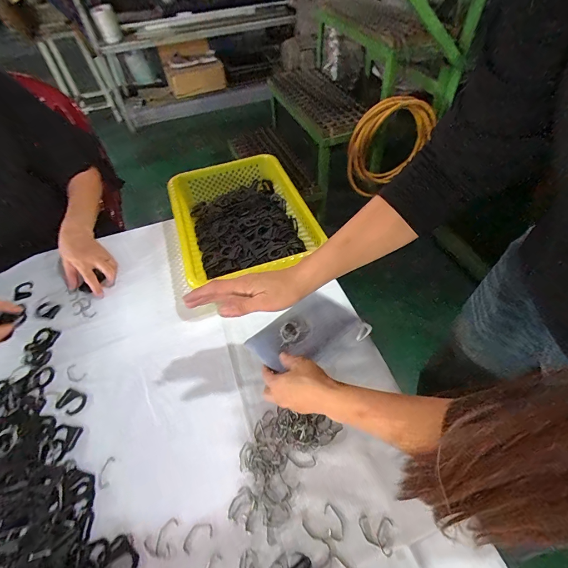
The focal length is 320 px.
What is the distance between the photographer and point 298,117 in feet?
6.130

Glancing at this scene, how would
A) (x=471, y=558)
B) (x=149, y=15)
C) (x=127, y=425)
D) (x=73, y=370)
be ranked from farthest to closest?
1. (x=149, y=15)
2. (x=73, y=370)
3. (x=127, y=425)
4. (x=471, y=558)

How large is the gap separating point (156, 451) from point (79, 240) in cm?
45.2

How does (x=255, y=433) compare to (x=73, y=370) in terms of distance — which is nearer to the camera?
(x=255, y=433)

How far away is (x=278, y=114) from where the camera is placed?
1.773 m

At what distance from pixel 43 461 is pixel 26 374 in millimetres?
157

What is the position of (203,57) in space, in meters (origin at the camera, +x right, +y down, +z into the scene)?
(-0.553, -1.559, 2.174)

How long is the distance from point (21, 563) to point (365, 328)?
1.713 ft

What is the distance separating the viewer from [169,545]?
1.251 ft

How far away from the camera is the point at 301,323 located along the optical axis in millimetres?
511

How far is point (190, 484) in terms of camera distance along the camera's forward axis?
422 millimetres

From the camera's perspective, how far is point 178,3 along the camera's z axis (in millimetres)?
2043

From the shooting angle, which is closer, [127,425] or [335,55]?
[127,425]

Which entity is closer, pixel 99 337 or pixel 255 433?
pixel 255 433

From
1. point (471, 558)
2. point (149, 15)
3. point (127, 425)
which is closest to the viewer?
point (471, 558)

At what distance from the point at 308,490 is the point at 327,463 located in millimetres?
40

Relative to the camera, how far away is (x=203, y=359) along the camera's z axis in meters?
0.533

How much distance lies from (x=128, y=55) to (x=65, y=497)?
2447mm

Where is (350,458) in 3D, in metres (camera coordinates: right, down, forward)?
(0.090, 0.236, 0.427)

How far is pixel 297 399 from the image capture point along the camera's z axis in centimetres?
38.8

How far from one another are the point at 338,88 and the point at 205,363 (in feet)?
6.130

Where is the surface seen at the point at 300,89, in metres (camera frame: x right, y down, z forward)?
(0.096, -1.132, 1.840)

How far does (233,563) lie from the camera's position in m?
0.370
